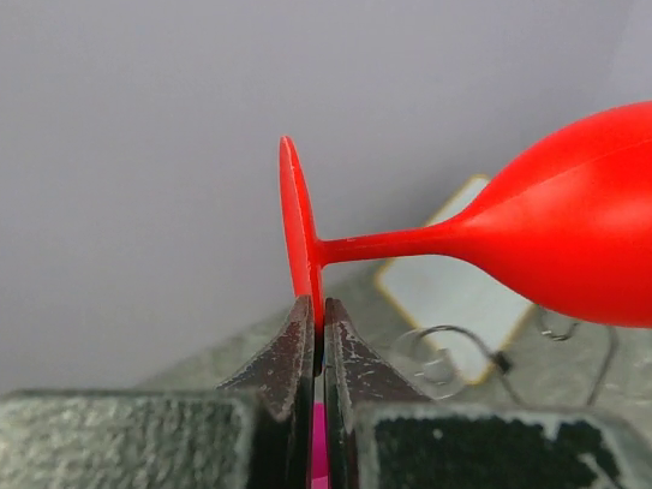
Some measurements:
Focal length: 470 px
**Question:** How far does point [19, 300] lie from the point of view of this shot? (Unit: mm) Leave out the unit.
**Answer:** 553

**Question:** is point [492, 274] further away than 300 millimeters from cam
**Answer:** No

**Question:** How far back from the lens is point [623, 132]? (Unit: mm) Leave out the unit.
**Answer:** 135

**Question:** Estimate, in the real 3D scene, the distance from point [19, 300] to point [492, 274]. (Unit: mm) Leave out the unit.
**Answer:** 578

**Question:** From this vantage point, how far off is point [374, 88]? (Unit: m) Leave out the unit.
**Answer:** 0.617

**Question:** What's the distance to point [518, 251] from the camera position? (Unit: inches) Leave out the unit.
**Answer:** 5.8

